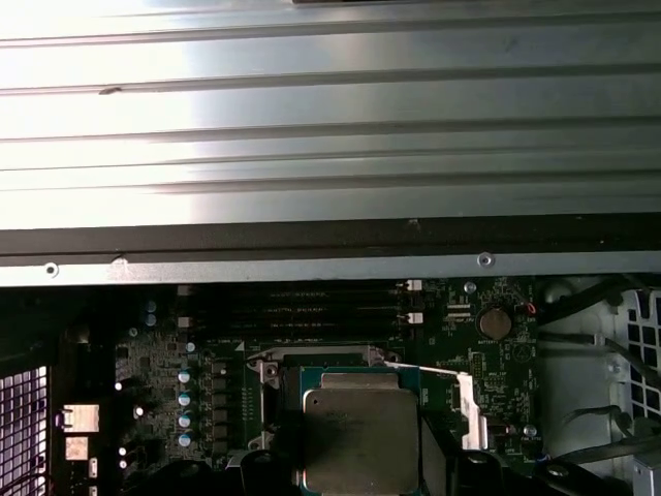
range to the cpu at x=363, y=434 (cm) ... 13
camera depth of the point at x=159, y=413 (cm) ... 27
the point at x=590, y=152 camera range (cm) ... 30
